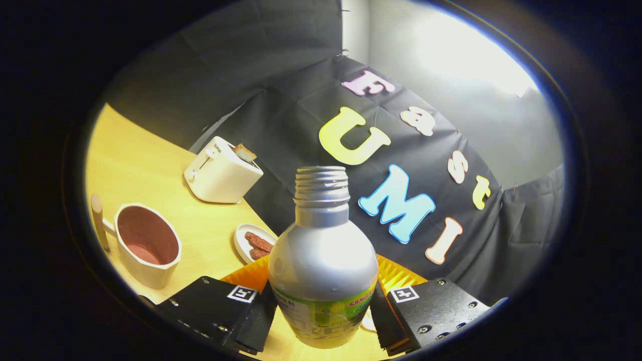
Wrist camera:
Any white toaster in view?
yes

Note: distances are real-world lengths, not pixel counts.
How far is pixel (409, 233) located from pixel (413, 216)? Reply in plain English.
Around 0.096 metres, point to point.

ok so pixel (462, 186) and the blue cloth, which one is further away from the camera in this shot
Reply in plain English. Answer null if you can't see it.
null

